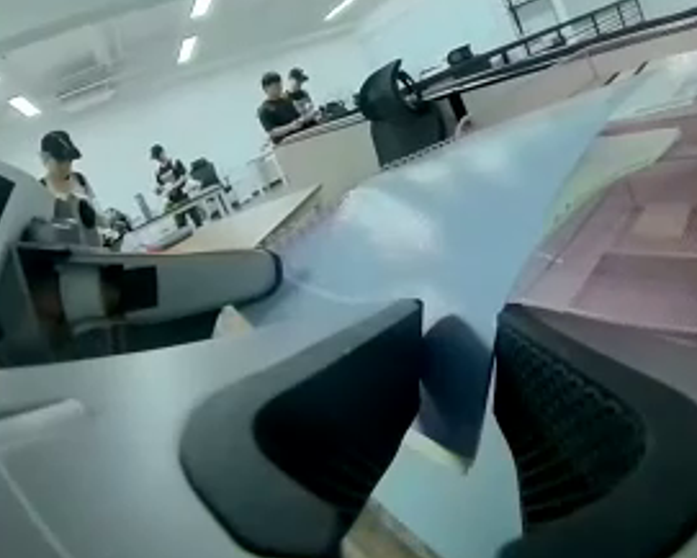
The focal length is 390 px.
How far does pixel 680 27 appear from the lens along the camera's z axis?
0.425 m

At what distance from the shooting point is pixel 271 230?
1.551m

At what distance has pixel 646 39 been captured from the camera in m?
0.493

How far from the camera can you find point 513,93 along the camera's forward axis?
84.0cm

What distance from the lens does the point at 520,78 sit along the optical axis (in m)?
0.792

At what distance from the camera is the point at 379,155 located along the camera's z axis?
1307 millimetres
